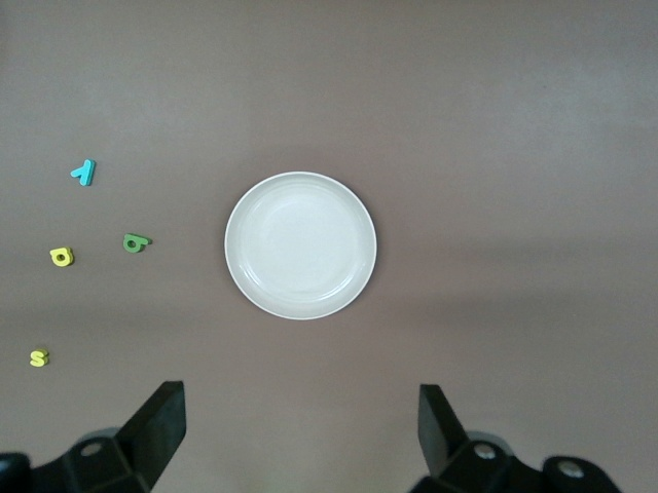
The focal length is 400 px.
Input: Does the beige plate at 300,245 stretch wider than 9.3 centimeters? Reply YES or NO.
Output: YES
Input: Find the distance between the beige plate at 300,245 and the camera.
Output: 54.0 centimeters
